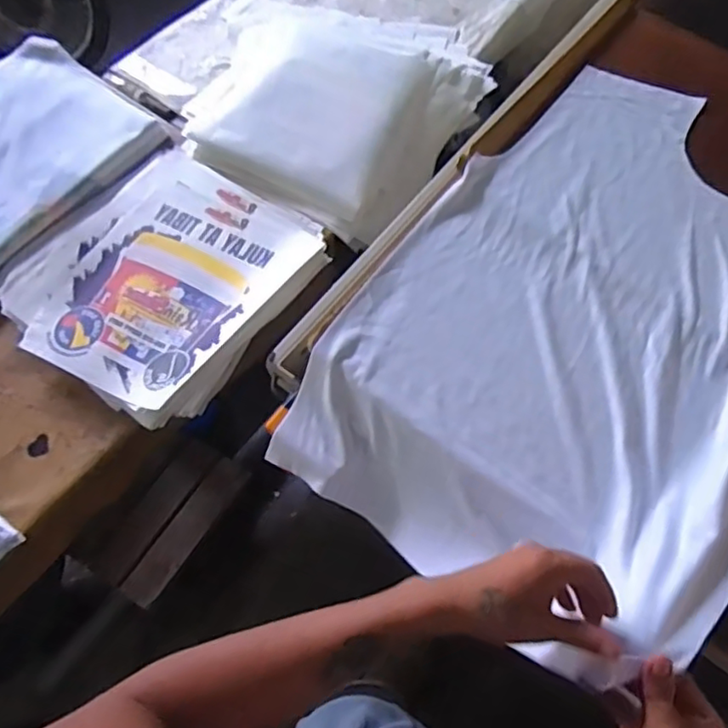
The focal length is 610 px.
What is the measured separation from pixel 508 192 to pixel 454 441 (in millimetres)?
349

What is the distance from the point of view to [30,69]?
1.276 metres

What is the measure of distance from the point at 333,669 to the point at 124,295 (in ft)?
2.461

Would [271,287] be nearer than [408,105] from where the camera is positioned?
Yes

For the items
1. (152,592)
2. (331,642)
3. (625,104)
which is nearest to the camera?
(331,642)

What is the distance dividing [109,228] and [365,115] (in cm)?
48.2

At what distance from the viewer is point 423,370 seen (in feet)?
2.299

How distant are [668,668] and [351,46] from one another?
3.785 feet

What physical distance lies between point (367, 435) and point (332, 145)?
63.2 centimetres

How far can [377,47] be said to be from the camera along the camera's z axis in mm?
1185

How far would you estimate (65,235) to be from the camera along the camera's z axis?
3.549 ft

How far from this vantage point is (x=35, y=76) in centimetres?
126.7

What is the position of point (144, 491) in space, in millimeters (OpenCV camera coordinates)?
(-537, 327, 1538)

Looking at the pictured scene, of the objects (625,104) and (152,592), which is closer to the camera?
(625,104)

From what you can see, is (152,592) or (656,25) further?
(152,592)

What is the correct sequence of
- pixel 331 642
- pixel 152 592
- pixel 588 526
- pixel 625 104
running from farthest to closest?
pixel 152 592 → pixel 625 104 → pixel 588 526 → pixel 331 642

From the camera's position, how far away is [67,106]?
1.210 m

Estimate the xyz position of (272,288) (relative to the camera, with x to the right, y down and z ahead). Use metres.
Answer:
(-0.135, -0.109, 0.966)

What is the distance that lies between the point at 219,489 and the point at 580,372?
1.062 metres

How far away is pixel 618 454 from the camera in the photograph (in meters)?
0.633

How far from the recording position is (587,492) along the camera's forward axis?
620mm

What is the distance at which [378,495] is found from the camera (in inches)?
27.37

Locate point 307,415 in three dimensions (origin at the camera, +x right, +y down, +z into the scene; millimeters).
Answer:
(-64, 66, 730)
